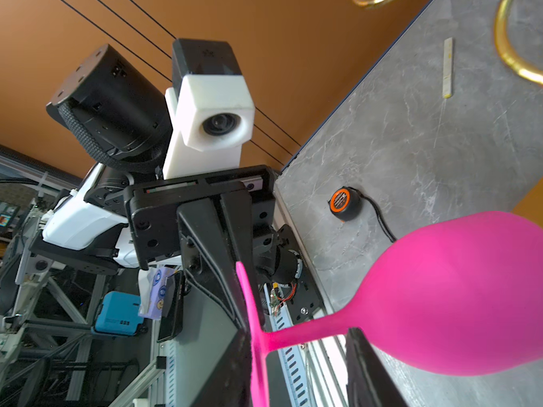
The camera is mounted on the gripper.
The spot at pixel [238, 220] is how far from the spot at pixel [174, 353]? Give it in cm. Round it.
72 centimetres
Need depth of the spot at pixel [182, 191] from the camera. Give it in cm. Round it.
18 centimetres
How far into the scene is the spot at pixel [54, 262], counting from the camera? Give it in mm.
446 millimetres
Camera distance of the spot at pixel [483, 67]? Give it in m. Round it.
0.41 metres
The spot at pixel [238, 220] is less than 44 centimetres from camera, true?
yes
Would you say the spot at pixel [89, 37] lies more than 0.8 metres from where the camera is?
no
